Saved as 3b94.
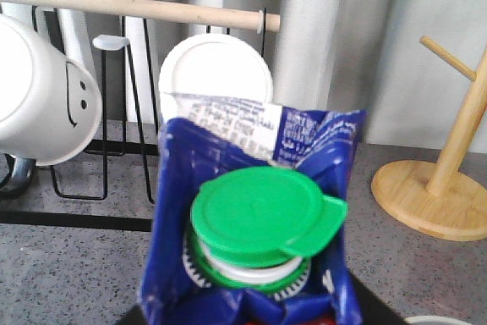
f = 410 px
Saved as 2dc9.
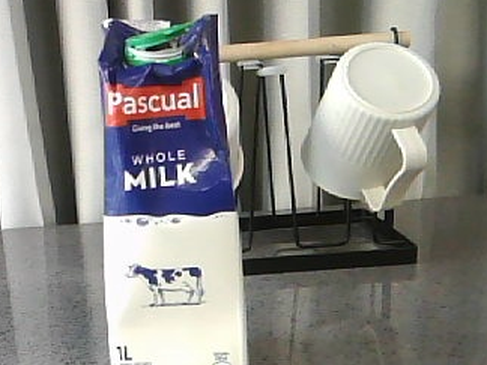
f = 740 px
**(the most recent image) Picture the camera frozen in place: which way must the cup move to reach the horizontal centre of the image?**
left

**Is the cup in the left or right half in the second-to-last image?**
left

